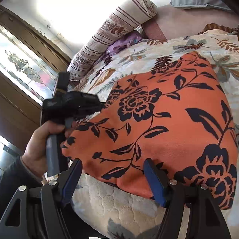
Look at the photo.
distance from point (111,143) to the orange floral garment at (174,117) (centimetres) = 9
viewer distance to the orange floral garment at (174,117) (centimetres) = 12
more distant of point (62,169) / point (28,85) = point (28,85)
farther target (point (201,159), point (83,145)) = point (83,145)
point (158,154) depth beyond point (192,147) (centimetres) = 2
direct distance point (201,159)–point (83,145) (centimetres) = 14
